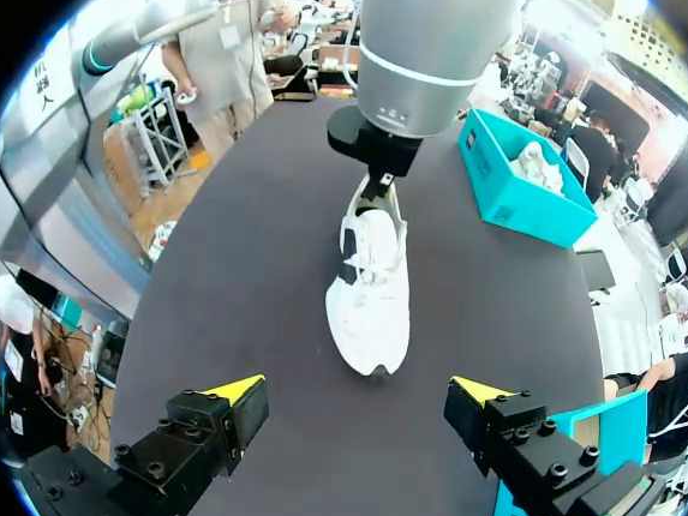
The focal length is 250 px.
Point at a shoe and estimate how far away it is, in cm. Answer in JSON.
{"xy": [369, 294], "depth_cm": 30.6}
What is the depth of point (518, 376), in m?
0.343
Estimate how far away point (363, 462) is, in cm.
27.4
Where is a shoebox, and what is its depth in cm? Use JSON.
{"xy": [510, 203], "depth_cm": 43.0}
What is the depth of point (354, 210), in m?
0.331
